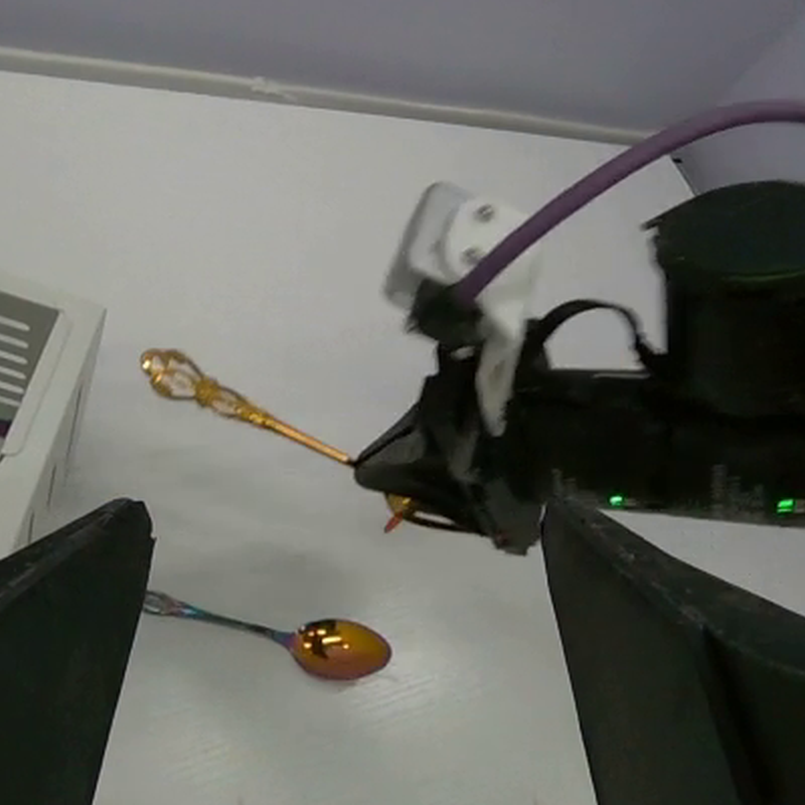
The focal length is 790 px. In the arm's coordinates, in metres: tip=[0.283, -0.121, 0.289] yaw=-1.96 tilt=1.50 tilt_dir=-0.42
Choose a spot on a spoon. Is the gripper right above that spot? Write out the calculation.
Spoon: pixel (310, 640)
Going straight down, the gripper lands at: (121, 777)
Offset right in the picture ~ 0.084 m
Offset up in the picture ~ 0.072 m
Picture right, in the arm's axes = (cos(yaw), sin(yaw)) = (cos(-1.96), sin(-1.96)) = (-0.379, -0.925)
Picture up, in the arm's axes = (-sin(yaw), cos(yaw)) = (0.925, -0.379)
Move = offset right * picture right + offset up * picture up = 0.084 * (-0.379, -0.925) + 0.072 * (0.925, -0.379) = (0.035, -0.105) m
New position = tip + move = (0.283, -0.121) + (0.035, -0.105) = (0.318, -0.226) m
Distance to move = sqrt(0.035**2 + (-0.105)**2) = 0.111 m
Lined up (within 0.02 m)? 0.111 >= 0.02, so no
